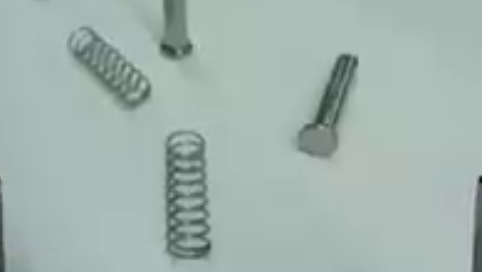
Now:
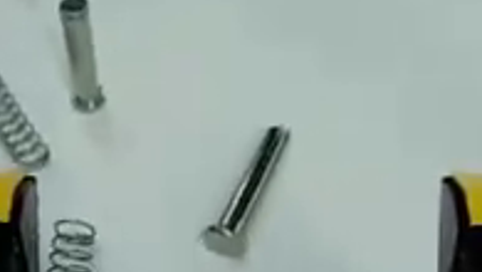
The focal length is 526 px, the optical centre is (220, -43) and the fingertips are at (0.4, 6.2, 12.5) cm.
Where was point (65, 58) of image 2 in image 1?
[157, 12]
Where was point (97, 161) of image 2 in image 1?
[194, 92]
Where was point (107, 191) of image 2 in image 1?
[207, 113]
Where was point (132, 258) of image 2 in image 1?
[238, 161]
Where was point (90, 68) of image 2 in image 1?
[181, 18]
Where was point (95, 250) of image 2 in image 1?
[206, 158]
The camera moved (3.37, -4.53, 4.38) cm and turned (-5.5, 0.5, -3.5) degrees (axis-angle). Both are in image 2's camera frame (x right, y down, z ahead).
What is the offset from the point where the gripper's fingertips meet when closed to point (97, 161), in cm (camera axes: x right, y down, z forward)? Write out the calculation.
In image 1: (194, 92)
Lens distortion: too large to triangulate
Estimated depth ≈ 20.1 cm
Right of the camera ≈ -5.1 cm
Down from the camera ≈ 8.4 cm
From the fingertips = (right, down, depth) - fingertips = (-5.1, 8.4, 20.1) - (0.4, 6.2, 12.5) = (-5.5, 2.2, 7.6) cm
Between the fingers? no
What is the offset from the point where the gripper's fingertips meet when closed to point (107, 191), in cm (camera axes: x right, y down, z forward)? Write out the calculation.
In image 1: (207, 113)
Lens distortion: too large to triangulate
Estimated depth ≈ 19.0 cm
Right of the camera ≈ -4.5 cm
Down from the camera ≈ 9.3 cm
From the fingertips = (right, down, depth) - fingertips = (-4.5, 9.3, 19.0) - (0.4, 6.2, 12.5) = (-4.9, 3.1, 6.5) cm
Between the fingers? no
